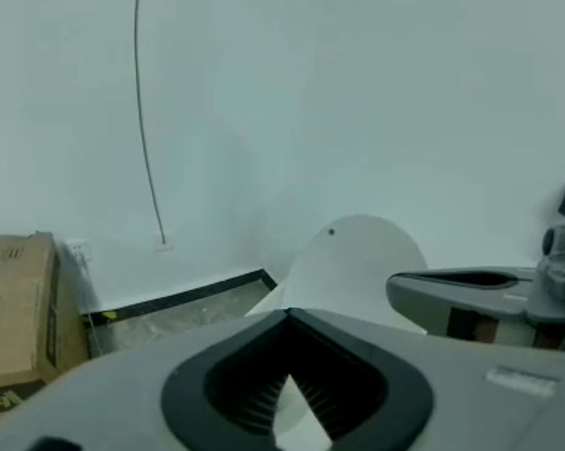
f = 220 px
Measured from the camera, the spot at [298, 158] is 105 cm away.
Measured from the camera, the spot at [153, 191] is 74 cm away.
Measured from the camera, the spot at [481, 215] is 53 cm away.
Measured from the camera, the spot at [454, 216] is 60 cm away.
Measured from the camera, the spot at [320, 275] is 61 cm away.
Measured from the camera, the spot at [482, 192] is 52 cm away.
